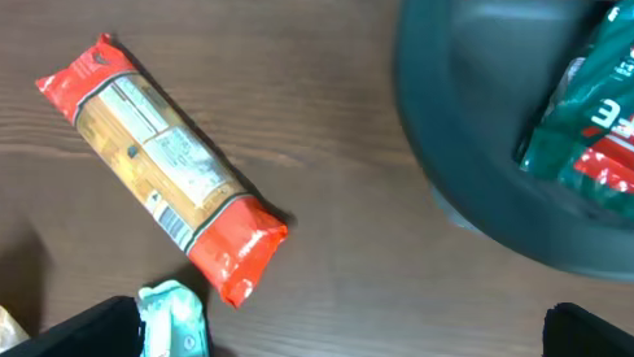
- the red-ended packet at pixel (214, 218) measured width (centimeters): 7.9
